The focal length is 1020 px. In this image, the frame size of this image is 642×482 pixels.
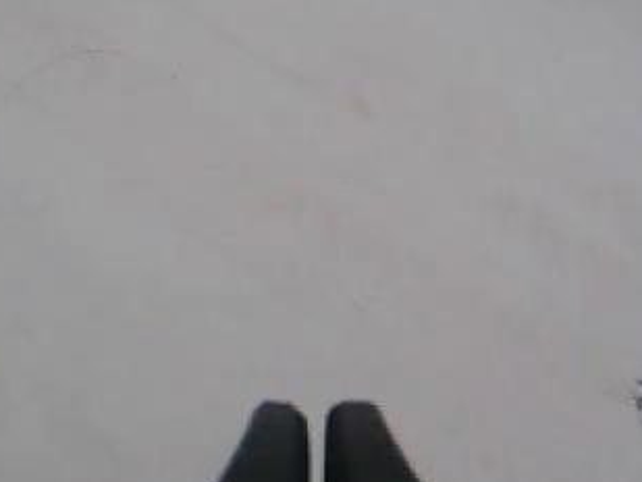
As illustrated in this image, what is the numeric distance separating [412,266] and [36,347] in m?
0.106

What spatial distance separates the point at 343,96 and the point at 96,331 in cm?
10.0

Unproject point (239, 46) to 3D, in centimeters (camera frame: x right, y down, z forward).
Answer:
(-2.5, -6.0, 31.3)

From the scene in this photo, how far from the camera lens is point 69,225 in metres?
0.294

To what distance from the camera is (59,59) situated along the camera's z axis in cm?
31.0

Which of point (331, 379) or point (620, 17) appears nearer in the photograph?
point (331, 379)

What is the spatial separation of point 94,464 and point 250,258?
0.227 feet

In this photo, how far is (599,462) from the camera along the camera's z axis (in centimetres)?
27.8

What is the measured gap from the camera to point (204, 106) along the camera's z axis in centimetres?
30.5

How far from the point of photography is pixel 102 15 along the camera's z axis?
31.5 cm

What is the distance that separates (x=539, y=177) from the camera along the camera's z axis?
11.93 inches

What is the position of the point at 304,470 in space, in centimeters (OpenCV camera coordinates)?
(-0.2, 2.2, 10.0)

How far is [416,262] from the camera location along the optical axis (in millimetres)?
293

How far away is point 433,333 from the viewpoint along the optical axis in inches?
11.30

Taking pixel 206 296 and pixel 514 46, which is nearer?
pixel 206 296

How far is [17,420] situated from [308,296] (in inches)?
3.32

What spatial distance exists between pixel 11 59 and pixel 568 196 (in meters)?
0.172

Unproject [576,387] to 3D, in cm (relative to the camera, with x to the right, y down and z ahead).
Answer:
(7.1, 4.0, 28.4)

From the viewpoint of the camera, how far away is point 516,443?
0.278 metres
